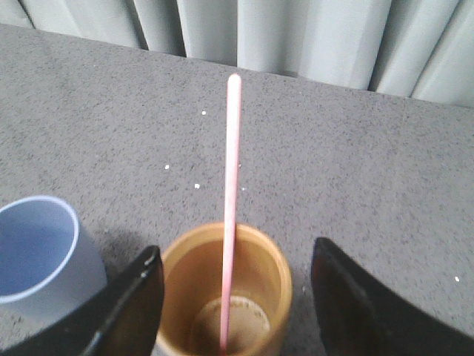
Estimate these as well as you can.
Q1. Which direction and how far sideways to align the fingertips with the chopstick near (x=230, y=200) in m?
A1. Close to 0.006 meters to the left.

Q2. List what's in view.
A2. Two cups, a pink stick, a patterned cloth, gripper fingers

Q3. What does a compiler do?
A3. Translates source code into machine code

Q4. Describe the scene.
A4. A tan cup with a thin pink stick standing in it sits between two dark gripper fingers. A blue cup is to its left, partly cut off by the edge of the photo. Both are on a dark grey surface with small white marks, with pale folds of material behind.

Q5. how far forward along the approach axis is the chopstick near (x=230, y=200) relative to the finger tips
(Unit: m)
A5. Roughly 0.097 meters ahead of the tips.

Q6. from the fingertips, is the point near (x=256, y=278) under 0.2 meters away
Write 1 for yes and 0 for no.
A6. 1

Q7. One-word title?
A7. Cups

